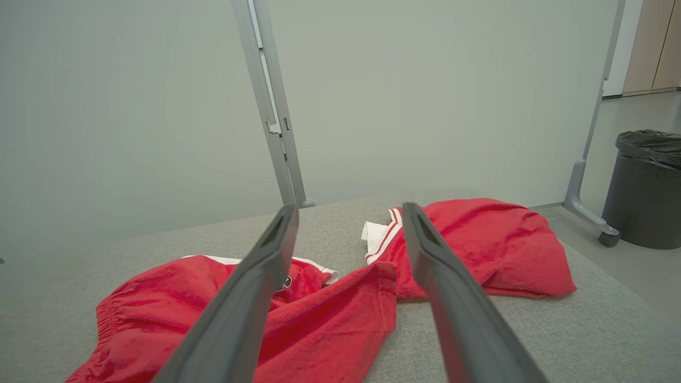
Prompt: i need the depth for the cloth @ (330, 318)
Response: 22 cm

